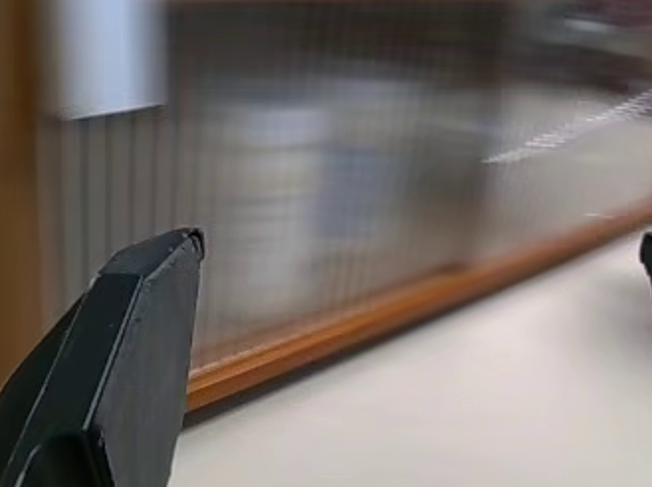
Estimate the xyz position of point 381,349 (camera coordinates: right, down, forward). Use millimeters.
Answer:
(23, 44, 326)

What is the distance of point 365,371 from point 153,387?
22.8 centimetres

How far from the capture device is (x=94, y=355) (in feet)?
0.248

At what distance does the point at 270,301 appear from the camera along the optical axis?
0.276 metres

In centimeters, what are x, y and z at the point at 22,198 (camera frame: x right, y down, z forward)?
(-7.0, -1.0, 18.5)

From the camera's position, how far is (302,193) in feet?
0.858

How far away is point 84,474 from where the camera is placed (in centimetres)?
7.1

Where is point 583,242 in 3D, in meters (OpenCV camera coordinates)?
(0.140, -0.001, 0.418)

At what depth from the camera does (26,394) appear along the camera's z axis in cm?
7.2

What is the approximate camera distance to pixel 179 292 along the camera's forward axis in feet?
0.327

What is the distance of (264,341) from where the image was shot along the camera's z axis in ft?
0.928

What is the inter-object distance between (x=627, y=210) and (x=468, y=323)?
0.484 feet

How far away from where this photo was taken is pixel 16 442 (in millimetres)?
68

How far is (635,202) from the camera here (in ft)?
1.440

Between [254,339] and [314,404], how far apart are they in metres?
0.032
